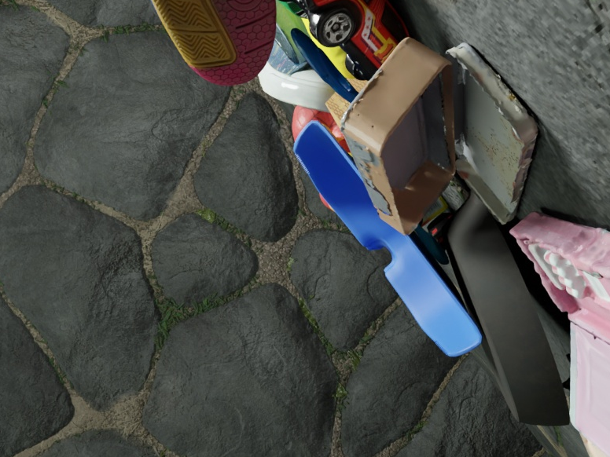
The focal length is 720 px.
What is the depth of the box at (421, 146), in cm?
51.0
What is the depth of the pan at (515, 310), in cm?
74.4
